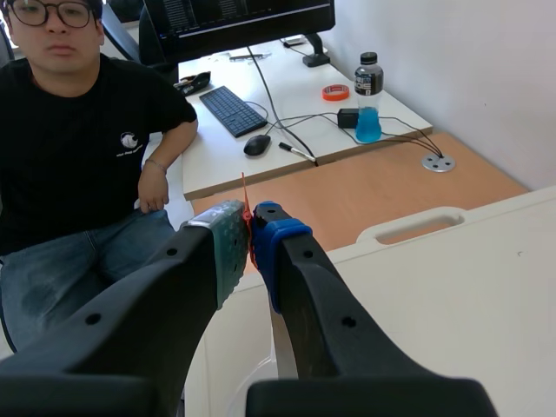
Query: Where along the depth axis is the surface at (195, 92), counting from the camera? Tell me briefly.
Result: Measured from the camera, the surface at (195, 92) is 1374 millimeters away.
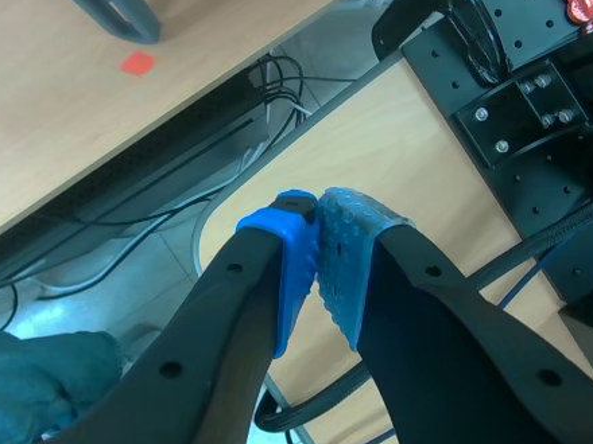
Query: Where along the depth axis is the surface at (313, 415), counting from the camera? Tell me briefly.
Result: Measured from the camera, the surface at (313, 415) is 430 millimeters away.
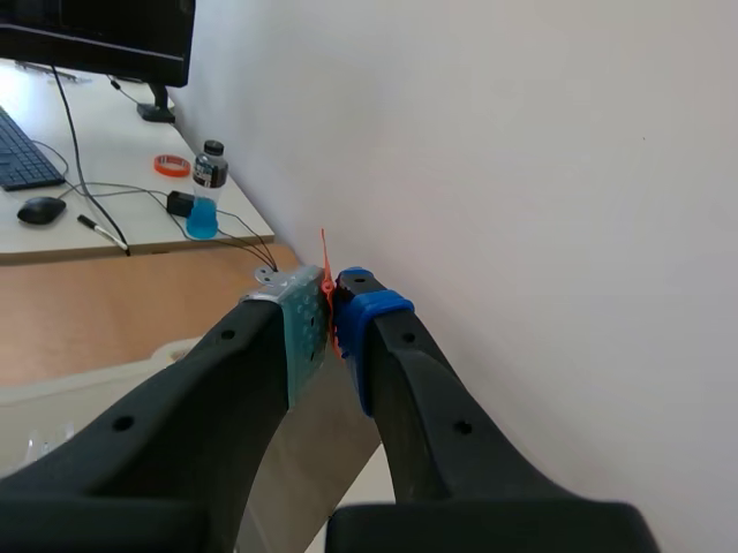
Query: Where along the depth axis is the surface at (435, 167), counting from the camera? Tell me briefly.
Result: Measured from the camera, the surface at (435, 167) is 759 millimeters away.
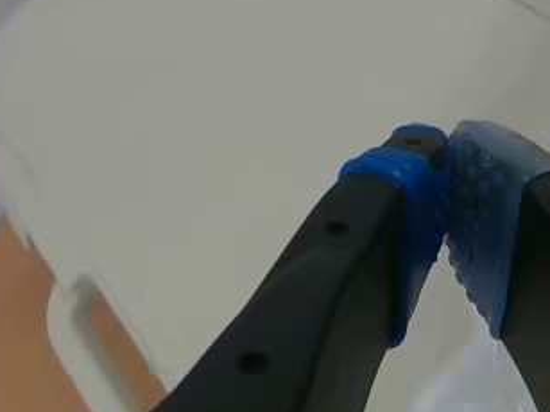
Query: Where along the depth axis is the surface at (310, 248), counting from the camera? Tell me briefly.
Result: Measured from the camera, the surface at (310, 248) is 91 millimeters away.
